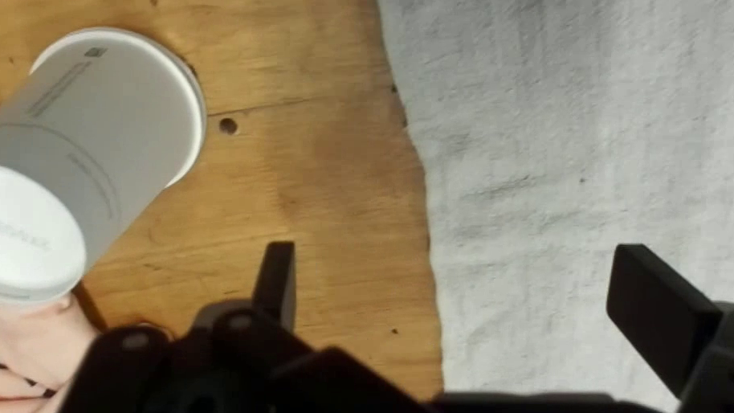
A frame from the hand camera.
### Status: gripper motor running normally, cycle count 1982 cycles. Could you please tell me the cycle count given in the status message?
The cycle count is 1982 cycles.

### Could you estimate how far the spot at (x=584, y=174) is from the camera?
Approximately 318 millimetres.

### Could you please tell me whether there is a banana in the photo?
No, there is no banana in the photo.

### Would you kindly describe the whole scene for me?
A wooden surface fills the left and middle of the view, with a pale grey cloth covering the right side. A white cup-like container is tilted at the upper left, with part of a person's hand below it. Black gripper fingers reach in from the bottom and the right.

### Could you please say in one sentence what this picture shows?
The picture shows a gripper's view of a wooden surface with a light grey cloth on it, and a white container near a person's hand.

